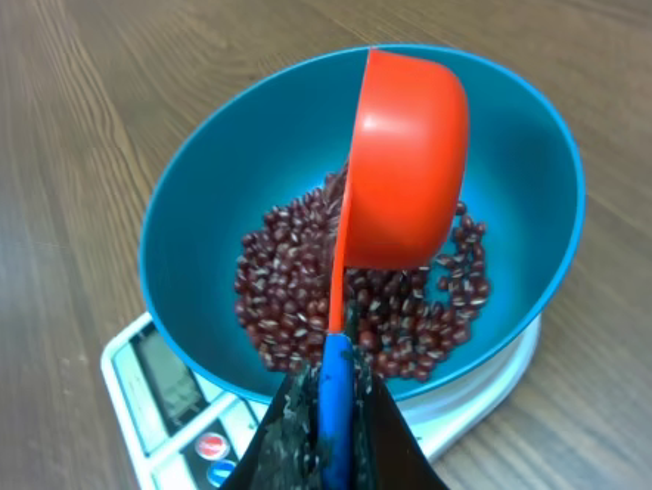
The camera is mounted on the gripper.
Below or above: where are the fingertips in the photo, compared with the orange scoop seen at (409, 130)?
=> The fingertips appear below the orange scoop seen at (409, 130) in the photo.
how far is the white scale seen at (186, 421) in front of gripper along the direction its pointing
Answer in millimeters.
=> That'd be 96 mm.
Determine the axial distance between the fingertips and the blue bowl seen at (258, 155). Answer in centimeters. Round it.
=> 17 cm or so.
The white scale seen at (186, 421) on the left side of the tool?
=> yes
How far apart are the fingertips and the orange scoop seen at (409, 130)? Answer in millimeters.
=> The fingertips are 64 mm from the orange scoop seen at (409, 130).
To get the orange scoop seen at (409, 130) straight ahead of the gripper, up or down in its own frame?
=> To aim directly at the orange scoop seen at (409, 130), the end effector must shift, in its own frame, up.
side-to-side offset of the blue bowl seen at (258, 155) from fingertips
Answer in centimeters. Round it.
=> From here, 5 cm left.
